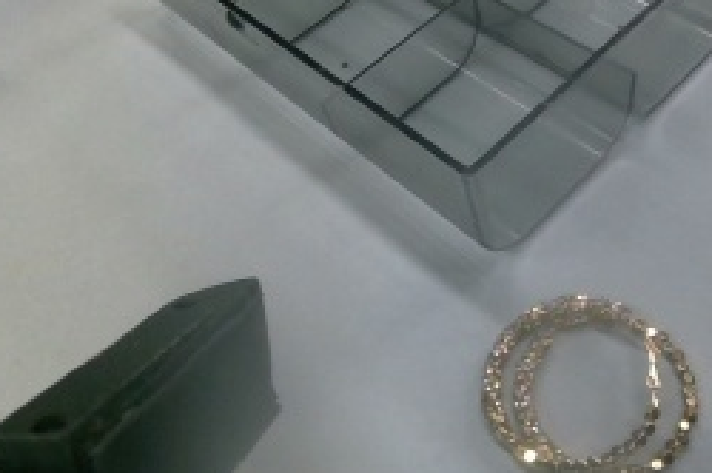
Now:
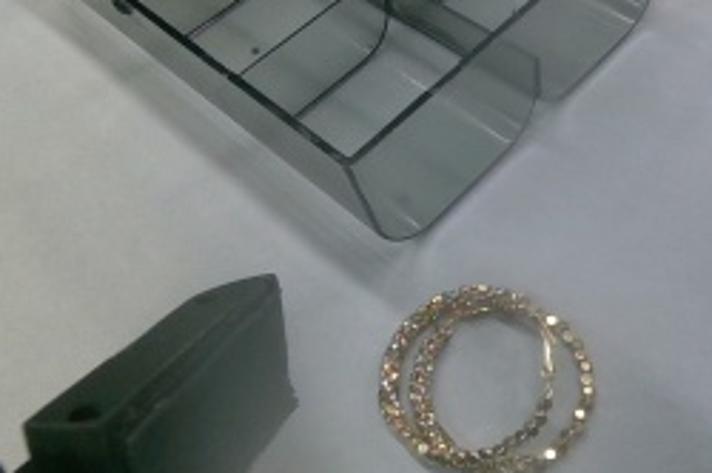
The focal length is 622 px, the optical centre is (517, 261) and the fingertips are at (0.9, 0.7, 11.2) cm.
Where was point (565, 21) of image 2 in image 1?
[659, 40]
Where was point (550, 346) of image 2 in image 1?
[655, 356]
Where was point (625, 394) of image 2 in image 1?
out of view
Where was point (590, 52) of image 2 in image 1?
[679, 68]
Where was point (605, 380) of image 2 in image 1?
[707, 391]
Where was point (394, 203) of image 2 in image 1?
[496, 213]
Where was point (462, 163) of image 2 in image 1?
[559, 175]
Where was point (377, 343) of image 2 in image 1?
[477, 350]
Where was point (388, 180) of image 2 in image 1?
[495, 191]
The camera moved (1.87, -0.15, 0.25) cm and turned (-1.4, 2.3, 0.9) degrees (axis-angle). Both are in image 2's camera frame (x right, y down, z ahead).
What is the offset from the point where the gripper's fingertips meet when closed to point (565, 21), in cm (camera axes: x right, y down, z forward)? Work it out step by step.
In image 1: (659, 40)
Lens distortion: small
Without the rotation = (659, 40) rotated by (1.4, -2.3, -0.9) degrees = (631, 23)
Disparity in x = 631 − 565 = 66 px
Pixels from centre = 631 − 517 = 114 px
Depth = (focal length × move right − pixels from centre × move ahead) / disparity = (622 × 1.87 − 114 × 0.25) / 66 = (1163.14 − 28.5) / 66 = 1134.64 / 66 = 17.2 cm
Right of the camera = (x − centre x) × depth / focal length = (565 − 517) × 17.2 / 622 = 1.3 cm
Down from the camera = (y − centre y) × depth / focal length = (21 − 261) × 17.2 / 622 = -6.6 cm
From the fingertips = (right, down, depth) − fingertips = (1.3, -6.6, 17.2) − (0.9, 0.7, 11.2) = (0.4, -7.3, 6.0) cm
Would the fingertips close on that exact spot? no
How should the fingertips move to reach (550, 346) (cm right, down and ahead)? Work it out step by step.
In image 1: (655, 356)
Lens distortion: small
Without the rotation = (655, 356) rotated by (1.4, -2.3, -0.9) degrees = (630, 338)
Disparity in x = 630 − 550 = 80 px
Pixels from centre = 630 − 517 = 113 px
Depth = (focal length × move right − pixels from centre × move ahead) / disparity = (622 × 1.87 − 113 × 0.25) / 80 = (1163.14 − 28.25) / 80 = 1134.89 / 80 = 14.2 cm
Right of the camera = (x − centre x) × depth / focal length = (550 − 517) × 14.2 / 622 = 0.8 cm
Down from the camera = (y − centre y) × depth / focal length = (346 − 261) × 14.2 / 622 = 1.9 cm
From the fingertips = (right, down, depth) − fingertips = (0.8, 1.9, 14.2) − (0.9, 0.7, 11.2) = (-0.1, 1.2, 3.0) cm
Would the fingertips close on that exact spot? no
